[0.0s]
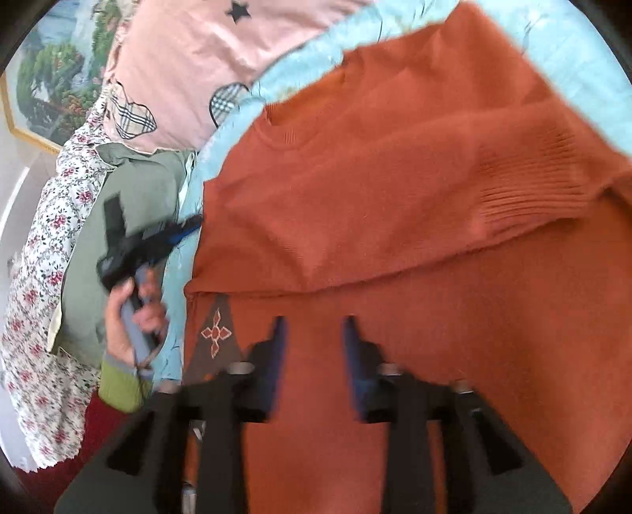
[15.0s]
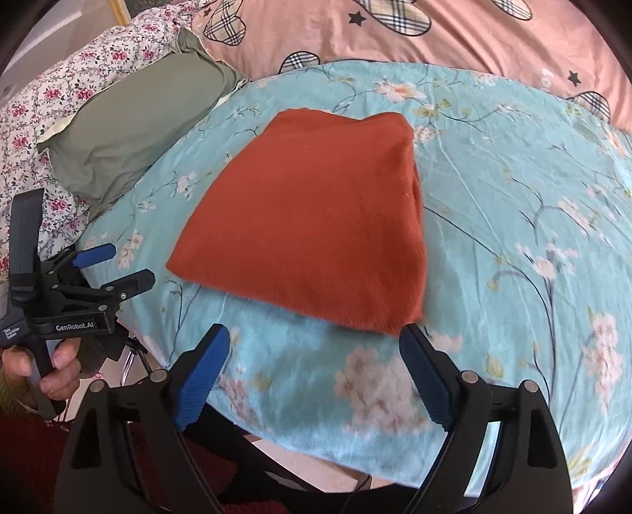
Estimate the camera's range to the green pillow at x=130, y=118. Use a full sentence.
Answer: The distance from the camera to the green pillow at x=130, y=118 is 39.5 cm.
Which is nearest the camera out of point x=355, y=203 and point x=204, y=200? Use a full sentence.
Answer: Checking point x=355, y=203 against point x=204, y=200, the one with less depth is point x=355, y=203.
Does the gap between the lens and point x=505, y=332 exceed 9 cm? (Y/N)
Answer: Y
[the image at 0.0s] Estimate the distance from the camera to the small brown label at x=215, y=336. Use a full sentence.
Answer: The small brown label at x=215, y=336 lies at roughly 25.3 cm from the camera.
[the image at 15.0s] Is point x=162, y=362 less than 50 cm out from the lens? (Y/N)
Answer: Y
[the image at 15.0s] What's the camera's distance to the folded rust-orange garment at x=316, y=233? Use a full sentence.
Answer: The distance between the lens and the folded rust-orange garment at x=316, y=233 is 19.0 cm.
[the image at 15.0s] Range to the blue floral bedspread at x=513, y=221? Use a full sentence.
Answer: Seen from the camera, the blue floral bedspread at x=513, y=221 lies at a depth of 16.9 cm.
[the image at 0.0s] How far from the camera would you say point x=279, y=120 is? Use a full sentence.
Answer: From the lens, point x=279, y=120 is about 27.8 cm away.
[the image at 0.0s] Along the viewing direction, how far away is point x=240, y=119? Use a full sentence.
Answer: Measured from the camera, point x=240, y=119 is 38.8 cm away.
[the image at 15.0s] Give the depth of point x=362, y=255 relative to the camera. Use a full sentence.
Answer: Relative to the camera, point x=362, y=255 sits at a depth of 17.1 cm.
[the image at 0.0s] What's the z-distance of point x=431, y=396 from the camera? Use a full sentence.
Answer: From the lens, point x=431, y=396 is about 6.6 cm away.
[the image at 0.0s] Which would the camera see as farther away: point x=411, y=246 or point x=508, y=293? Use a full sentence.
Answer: Of point x=411, y=246 and point x=508, y=293, the more remote from the camera is point x=411, y=246.
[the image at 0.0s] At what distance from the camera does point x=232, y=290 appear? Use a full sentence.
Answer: The z-distance from the camera to point x=232, y=290 is 25.2 cm.
